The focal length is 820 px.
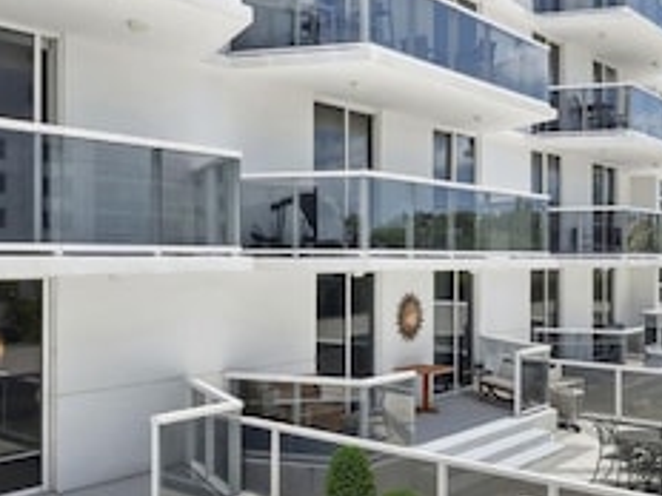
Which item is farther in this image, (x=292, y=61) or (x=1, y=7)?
(x=292, y=61)

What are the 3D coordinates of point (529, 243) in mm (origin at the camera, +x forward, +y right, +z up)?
(18059, 4194, 56)

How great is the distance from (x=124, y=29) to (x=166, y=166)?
229 cm

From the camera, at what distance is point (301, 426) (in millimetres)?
11001

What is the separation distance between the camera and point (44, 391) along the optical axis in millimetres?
10421

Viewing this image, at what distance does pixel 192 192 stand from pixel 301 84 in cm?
473

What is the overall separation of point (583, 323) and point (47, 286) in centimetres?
1747

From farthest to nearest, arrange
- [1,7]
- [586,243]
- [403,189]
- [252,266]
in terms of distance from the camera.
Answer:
1. [586,243]
2. [403,189]
3. [252,266]
4. [1,7]

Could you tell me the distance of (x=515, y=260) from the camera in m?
17.3

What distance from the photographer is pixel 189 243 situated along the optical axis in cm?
1045

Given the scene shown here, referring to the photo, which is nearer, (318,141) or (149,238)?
(149,238)

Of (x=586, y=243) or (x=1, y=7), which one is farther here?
(x=586, y=243)

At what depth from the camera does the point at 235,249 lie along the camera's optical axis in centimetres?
1122

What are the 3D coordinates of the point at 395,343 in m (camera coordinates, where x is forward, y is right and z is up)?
(16.83, 1.25, -1.98)

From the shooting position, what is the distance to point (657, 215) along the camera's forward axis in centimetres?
2391

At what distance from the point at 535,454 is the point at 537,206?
5.94 m

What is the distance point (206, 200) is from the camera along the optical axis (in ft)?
35.1

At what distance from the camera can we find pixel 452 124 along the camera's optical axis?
1838cm

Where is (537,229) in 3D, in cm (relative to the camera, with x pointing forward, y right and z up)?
(1844, 446, 37)

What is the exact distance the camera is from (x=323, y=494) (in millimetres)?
10277

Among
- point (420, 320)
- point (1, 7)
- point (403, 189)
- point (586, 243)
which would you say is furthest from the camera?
point (586, 243)

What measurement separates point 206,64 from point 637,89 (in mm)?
13917

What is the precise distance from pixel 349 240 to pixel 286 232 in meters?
1.05
